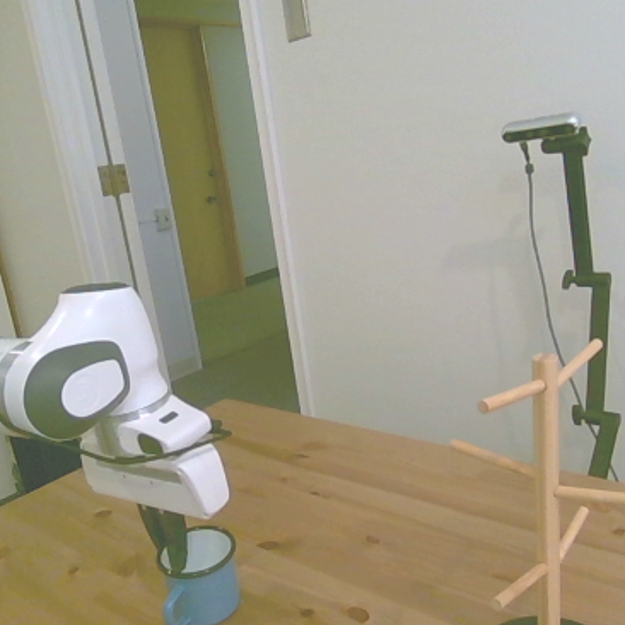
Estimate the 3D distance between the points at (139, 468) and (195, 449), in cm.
8.6
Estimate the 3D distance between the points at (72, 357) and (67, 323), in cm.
4.4
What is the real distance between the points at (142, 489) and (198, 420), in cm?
11.4
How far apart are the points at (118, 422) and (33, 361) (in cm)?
12.3
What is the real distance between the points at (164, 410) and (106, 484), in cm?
14.2
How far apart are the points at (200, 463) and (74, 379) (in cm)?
15.8
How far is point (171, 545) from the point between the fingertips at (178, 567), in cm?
4.6
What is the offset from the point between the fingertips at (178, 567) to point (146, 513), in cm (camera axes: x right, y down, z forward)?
-3.2, -7.1, -2.4
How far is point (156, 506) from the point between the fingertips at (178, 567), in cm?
9.4
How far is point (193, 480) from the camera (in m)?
0.679
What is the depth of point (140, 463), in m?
0.732
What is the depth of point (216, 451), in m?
0.708
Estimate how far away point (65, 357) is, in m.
0.606
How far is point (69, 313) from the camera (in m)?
0.645
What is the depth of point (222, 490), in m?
0.707
